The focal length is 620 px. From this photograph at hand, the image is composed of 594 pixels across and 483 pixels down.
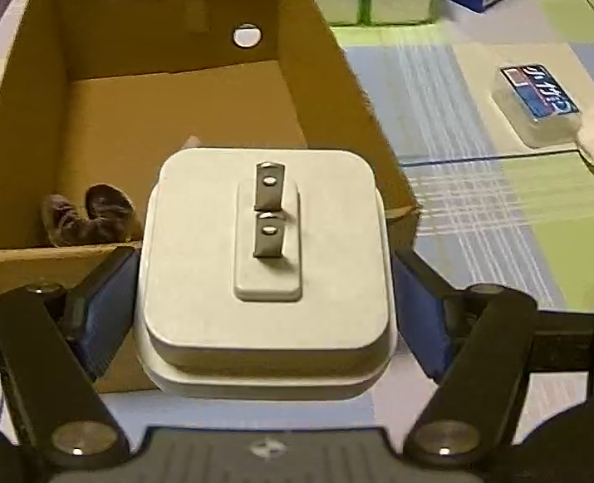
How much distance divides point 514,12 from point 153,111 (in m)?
0.438

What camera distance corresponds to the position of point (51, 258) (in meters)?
0.254

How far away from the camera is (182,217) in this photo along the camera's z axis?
0.142 metres

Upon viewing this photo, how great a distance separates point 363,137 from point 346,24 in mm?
331

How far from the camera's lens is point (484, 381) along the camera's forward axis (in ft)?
0.254

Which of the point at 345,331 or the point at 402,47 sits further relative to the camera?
the point at 402,47

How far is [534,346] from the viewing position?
0.092 metres

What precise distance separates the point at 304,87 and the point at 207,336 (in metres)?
0.383

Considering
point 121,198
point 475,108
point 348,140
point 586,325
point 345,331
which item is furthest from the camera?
point 475,108

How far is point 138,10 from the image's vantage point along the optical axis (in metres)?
0.507

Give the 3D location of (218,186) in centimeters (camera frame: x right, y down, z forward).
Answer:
(-1.9, -1.3, 14.7)

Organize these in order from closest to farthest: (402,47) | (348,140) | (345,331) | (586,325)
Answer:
(586,325), (345,331), (348,140), (402,47)

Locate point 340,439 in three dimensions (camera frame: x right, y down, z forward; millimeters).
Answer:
(5, 22, 67)

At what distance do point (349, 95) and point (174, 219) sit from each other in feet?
0.798

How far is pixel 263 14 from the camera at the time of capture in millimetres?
536

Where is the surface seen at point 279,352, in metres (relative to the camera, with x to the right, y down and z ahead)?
(-0.003, 0.023, 0.125)

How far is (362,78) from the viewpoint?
0.571 metres

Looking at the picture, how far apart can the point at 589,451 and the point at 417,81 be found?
0.546 meters

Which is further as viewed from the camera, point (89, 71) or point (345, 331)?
point (89, 71)

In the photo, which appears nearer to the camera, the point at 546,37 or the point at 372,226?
the point at 372,226

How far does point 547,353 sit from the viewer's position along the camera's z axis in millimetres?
93

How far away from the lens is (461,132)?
523 mm

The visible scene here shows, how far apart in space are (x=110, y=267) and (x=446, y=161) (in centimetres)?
41.0
